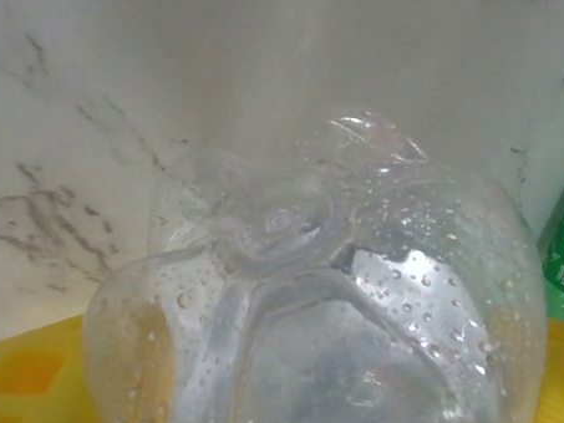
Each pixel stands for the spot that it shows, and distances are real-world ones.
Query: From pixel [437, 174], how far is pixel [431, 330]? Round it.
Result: 0.06 m
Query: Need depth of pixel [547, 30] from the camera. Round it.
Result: 0.11 m
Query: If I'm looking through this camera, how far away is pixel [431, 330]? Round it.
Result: 0.07 m
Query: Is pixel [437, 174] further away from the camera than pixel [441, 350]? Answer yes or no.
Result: yes
